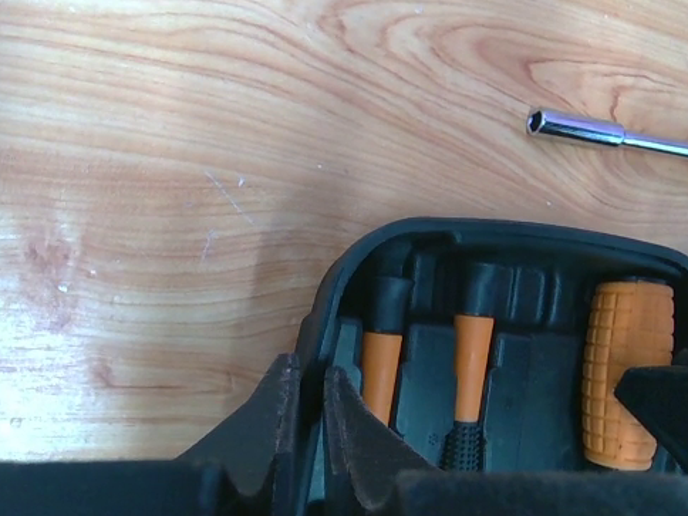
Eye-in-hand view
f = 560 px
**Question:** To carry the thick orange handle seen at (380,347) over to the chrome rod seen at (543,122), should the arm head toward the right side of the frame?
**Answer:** yes

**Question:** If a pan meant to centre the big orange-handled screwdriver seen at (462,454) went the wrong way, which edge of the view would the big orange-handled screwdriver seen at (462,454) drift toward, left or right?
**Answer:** right

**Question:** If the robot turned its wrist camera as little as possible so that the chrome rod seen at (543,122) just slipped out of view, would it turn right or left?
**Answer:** left

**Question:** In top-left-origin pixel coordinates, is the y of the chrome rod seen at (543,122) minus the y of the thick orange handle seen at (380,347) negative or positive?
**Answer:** negative

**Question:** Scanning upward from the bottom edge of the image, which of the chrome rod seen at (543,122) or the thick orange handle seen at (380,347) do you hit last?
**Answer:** the chrome rod

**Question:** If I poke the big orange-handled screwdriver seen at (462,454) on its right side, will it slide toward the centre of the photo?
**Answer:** yes

